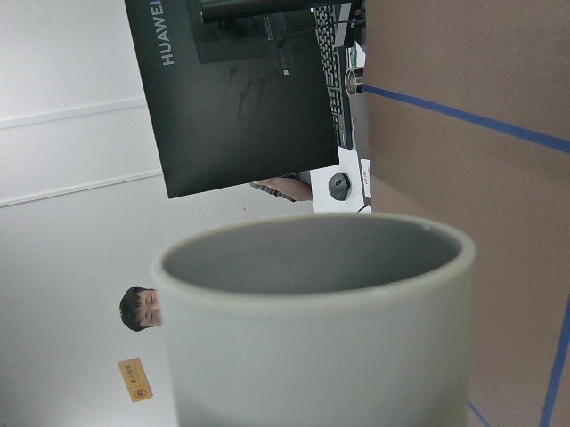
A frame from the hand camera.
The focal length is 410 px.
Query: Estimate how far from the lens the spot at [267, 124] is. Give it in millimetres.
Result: 724 mm
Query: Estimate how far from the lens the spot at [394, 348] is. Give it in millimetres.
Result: 88 mm
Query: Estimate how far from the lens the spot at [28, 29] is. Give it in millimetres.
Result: 2084 mm
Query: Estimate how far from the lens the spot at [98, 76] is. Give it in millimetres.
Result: 2239 mm
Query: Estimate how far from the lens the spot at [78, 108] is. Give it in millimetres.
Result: 2265 mm
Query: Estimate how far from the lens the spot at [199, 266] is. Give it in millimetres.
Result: 133 mm
